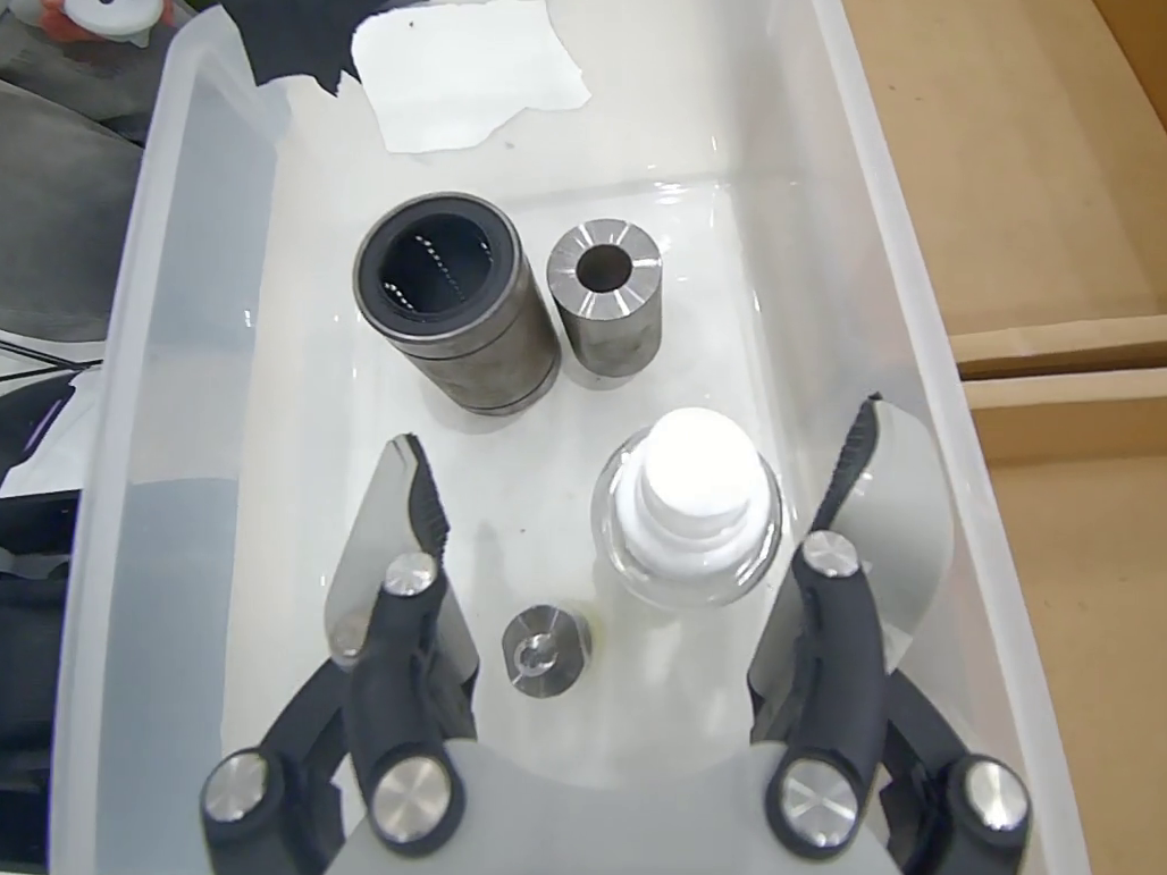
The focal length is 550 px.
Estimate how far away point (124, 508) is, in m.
0.118
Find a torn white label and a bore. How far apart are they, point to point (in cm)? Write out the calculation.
Torn white label: pixel (466, 82), depth ≈ 18.7 cm
Bore: pixel (604, 267), depth ≈ 18.4 cm
Gap across the image ≈ 8.3 cm
Depth gap = 18.7 - 18.4 = 0.3 cm
Total distance = sqrt(gap across the image^2 + depth gap^2) = sqrt(8.3^2 + 0.3^2) = 8.3 cm
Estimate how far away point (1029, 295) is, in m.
0.217
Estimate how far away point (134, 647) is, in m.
0.117
